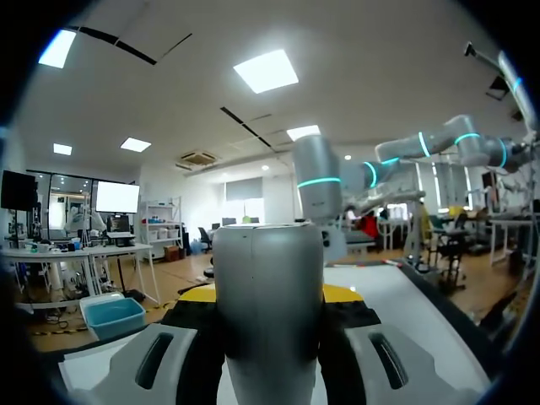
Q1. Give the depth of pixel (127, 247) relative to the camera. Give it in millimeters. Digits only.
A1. 1379

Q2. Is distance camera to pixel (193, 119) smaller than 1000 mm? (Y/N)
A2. N

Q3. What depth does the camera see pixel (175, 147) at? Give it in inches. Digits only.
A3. 129

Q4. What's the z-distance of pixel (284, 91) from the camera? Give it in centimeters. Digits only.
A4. 202

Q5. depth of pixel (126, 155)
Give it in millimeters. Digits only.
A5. 3069

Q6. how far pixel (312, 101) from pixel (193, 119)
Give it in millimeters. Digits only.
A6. 1881

